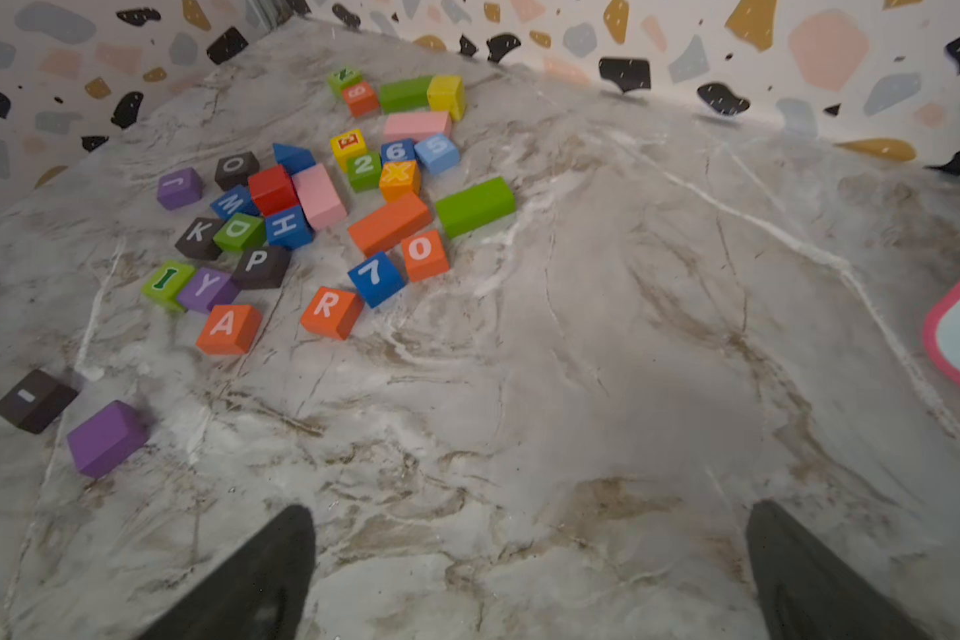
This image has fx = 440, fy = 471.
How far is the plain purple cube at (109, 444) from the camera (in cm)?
26.9
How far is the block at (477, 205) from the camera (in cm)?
34.3
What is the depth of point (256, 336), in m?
0.317
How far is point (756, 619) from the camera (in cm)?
20.5
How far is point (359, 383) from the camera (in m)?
0.290
